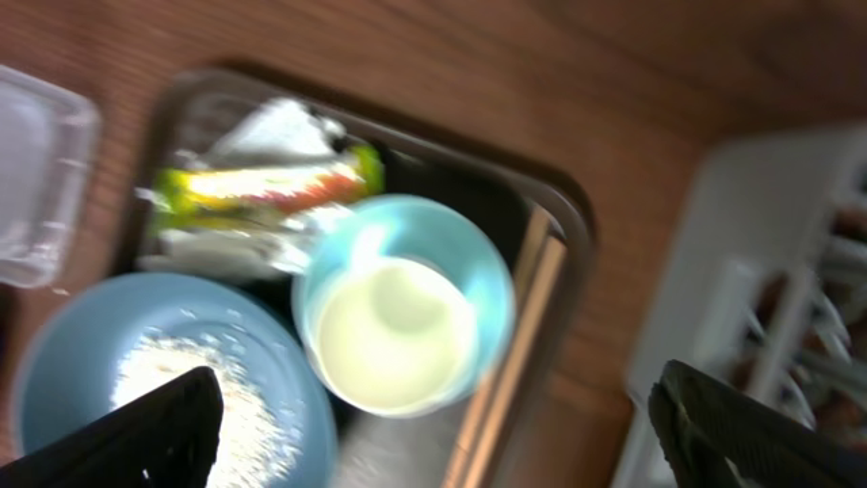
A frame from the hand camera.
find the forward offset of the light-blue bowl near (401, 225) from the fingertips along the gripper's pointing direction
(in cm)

15.9 cm.

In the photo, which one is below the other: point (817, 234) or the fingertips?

The fingertips.

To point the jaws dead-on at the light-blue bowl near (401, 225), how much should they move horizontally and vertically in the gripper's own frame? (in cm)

1.7 cm left / 2.4 cm down.

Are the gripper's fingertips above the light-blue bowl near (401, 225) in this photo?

No.

